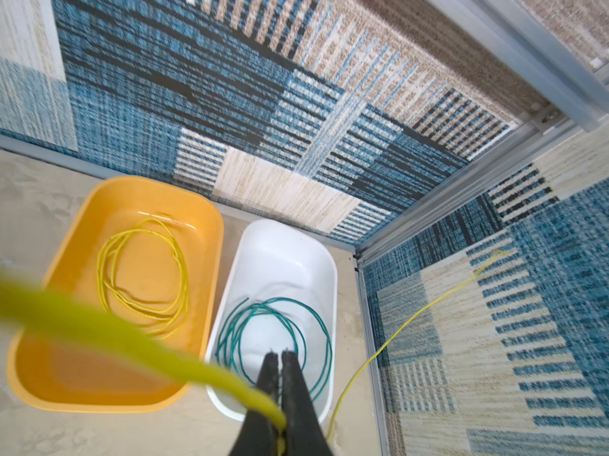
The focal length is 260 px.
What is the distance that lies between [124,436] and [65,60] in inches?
15.88

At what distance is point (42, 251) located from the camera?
28.4 cm

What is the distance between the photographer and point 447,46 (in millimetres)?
293

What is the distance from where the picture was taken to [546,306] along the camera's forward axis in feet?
1.07

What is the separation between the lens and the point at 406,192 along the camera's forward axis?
1.557ft

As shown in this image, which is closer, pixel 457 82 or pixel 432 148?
pixel 457 82

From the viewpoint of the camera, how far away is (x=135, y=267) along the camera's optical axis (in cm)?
32.7

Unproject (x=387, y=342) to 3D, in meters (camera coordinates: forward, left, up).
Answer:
(0.505, -0.153, -0.201)

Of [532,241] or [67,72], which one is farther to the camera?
[532,241]

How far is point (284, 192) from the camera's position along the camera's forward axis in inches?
18.31

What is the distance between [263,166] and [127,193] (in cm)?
20.0

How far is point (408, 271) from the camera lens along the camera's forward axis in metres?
0.51

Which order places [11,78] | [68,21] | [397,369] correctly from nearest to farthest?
1. [68,21]
2. [11,78]
3. [397,369]

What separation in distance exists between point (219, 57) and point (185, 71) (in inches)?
1.83

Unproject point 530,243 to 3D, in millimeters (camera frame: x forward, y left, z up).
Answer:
(354, -282, -18)

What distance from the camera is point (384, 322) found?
527 millimetres

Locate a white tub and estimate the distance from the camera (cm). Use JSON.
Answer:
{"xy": [286, 244], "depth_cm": 43.2}

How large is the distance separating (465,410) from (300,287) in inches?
10.67

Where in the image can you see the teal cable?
(330, 352)
